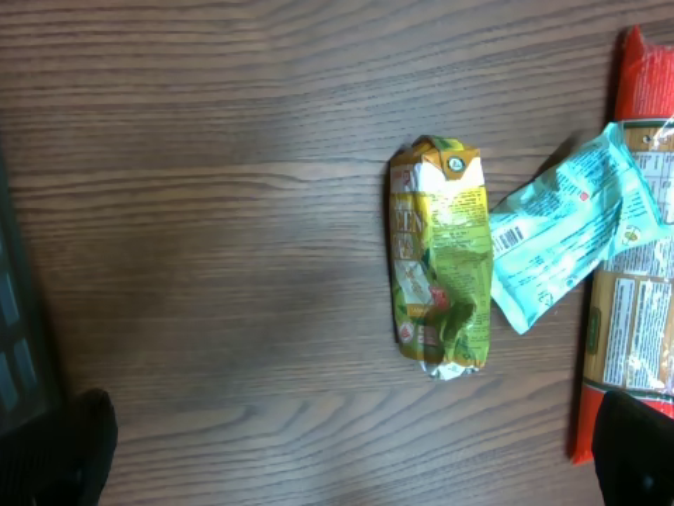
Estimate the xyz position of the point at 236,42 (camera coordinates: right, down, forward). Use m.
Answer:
(-0.062, -0.130, 0.282)

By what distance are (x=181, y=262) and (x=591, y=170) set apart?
268mm

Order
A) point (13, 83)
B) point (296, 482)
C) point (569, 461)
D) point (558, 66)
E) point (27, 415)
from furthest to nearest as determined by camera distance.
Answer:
point (569, 461) → point (296, 482) → point (558, 66) → point (13, 83) → point (27, 415)

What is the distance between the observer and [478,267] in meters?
0.26

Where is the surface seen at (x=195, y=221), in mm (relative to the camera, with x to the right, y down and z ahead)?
(-90, -20, 293)

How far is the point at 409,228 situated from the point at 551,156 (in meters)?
0.13

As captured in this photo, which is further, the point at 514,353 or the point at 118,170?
the point at 514,353

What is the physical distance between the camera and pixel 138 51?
27.7 centimetres

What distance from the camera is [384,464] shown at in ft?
1.09

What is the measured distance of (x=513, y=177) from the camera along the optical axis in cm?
31.2

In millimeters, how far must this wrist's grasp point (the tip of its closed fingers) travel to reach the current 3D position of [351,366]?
228

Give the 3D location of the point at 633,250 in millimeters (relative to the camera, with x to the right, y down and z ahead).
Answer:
(196, -1, 294)

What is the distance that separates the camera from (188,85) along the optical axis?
282 mm

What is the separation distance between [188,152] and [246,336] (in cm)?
12.4

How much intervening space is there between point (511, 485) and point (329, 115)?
0.31m

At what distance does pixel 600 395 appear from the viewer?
0.31m

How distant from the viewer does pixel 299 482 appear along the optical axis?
326mm

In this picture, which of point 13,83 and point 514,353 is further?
point 514,353

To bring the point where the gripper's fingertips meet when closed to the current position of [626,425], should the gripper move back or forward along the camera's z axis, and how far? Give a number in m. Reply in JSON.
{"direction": "back", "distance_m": 0.019}

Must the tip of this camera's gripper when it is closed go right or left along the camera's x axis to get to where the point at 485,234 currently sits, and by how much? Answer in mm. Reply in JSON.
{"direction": "right", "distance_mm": 84}

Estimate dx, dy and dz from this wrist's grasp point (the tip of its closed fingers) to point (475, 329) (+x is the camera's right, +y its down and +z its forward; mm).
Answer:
(77, 10, 163)

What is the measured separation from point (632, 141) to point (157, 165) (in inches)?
12.02

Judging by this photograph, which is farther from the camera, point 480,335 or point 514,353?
point 514,353

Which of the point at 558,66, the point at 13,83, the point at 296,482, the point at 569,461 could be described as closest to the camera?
the point at 13,83

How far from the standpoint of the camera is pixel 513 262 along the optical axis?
0.30m

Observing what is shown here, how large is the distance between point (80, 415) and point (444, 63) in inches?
11.30

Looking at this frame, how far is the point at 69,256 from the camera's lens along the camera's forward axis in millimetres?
288
